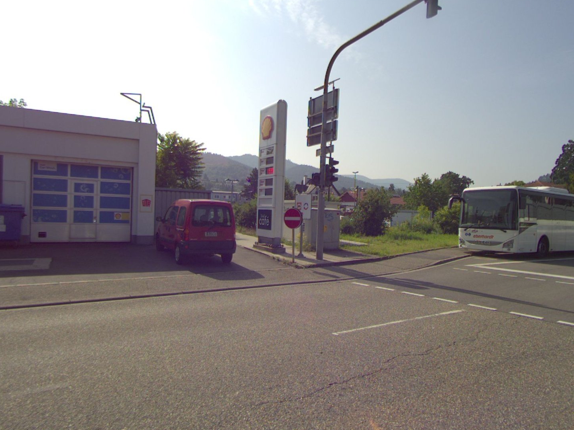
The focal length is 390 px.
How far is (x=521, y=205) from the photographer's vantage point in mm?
16544

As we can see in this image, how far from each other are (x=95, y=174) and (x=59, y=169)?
1.18m

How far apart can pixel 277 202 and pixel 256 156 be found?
201 cm

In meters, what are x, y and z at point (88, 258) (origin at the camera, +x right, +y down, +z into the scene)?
(-5.63, 1.18, 10.86)

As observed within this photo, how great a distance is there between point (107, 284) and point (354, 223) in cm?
1861

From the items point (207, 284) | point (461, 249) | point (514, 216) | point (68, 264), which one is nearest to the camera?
point (207, 284)

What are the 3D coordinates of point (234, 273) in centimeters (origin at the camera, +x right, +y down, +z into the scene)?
(-132, 140, 967)

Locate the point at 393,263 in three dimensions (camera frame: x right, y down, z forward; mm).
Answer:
(3374, 1485, 12677)

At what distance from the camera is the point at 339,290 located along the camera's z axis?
814 cm

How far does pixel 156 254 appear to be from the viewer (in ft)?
39.9

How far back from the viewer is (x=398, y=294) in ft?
26.0

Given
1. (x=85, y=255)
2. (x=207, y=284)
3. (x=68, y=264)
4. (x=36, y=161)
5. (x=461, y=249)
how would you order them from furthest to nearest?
1. (x=461, y=249)
2. (x=36, y=161)
3. (x=85, y=255)
4. (x=68, y=264)
5. (x=207, y=284)

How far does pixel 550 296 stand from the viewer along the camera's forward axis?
8.19 meters

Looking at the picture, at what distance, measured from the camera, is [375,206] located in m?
24.3

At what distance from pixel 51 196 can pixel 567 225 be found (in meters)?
22.9

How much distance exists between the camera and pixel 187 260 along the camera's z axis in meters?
11.4

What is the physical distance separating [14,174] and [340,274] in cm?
1101

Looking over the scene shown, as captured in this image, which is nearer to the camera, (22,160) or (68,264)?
(68,264)

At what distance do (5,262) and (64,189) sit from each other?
15.6 feet

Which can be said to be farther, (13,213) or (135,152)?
(135,152)

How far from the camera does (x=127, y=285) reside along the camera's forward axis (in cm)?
787

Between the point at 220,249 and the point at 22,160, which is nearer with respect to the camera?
the point at 220,249

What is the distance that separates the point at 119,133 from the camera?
13873 mm
